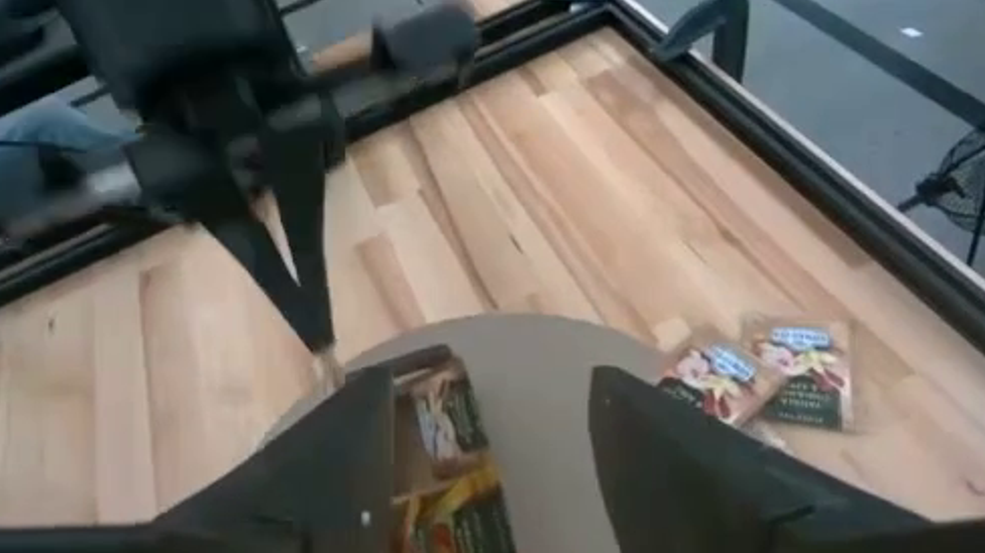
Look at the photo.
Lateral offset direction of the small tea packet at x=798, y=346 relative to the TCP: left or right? right
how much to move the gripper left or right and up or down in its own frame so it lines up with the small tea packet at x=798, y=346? right 0.219 metres, down 0.128 metres
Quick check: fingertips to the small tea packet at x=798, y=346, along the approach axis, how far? around 0.277 metres
